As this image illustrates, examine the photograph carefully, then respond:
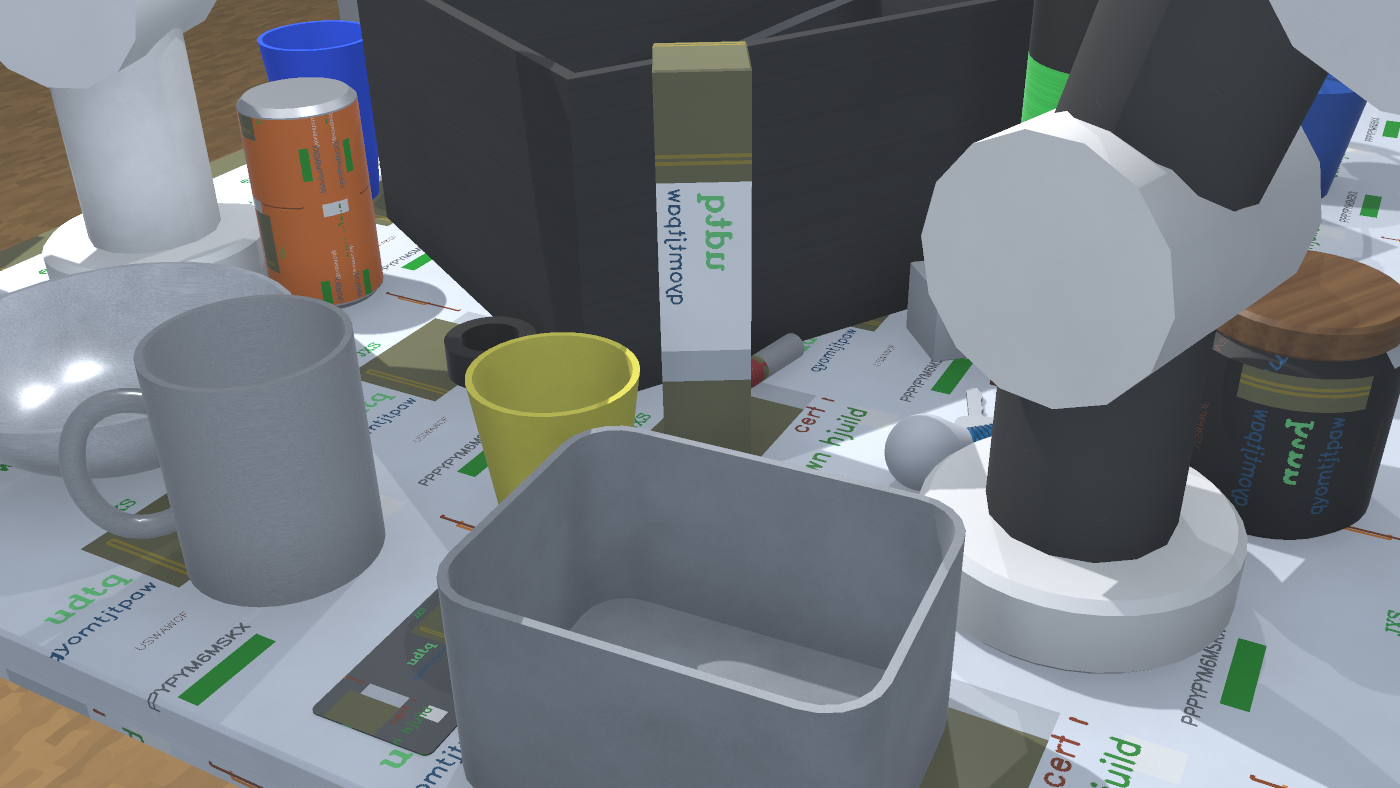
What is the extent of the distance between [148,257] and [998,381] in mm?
520

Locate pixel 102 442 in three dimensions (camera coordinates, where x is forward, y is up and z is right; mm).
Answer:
(586, -21, -258)

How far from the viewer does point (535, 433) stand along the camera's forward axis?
53.2 centimetres

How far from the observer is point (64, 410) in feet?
2.26

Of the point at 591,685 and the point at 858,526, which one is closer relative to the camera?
the point at 591,685

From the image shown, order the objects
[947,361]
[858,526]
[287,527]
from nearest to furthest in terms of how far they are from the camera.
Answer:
[858,526], [287,527], [947,361]

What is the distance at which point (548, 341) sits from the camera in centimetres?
58.7

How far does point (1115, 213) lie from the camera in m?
0.43

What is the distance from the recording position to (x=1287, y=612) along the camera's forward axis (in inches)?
21.36

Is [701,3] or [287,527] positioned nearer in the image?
[287,527]

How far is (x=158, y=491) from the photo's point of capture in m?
0.63

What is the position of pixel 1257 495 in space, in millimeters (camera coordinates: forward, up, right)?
(571, -43, 235)

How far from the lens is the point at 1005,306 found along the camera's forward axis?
471mm

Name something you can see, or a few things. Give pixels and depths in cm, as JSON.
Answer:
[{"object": "bin", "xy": [707, 601], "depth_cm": 53.6}, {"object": "bulb", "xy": [926, 446], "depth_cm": 60.0}]

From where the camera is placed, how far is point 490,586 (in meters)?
0.47

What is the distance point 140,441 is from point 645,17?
0.50m

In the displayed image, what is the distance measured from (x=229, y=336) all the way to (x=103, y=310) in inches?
7.23

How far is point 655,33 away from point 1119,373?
59.1cm
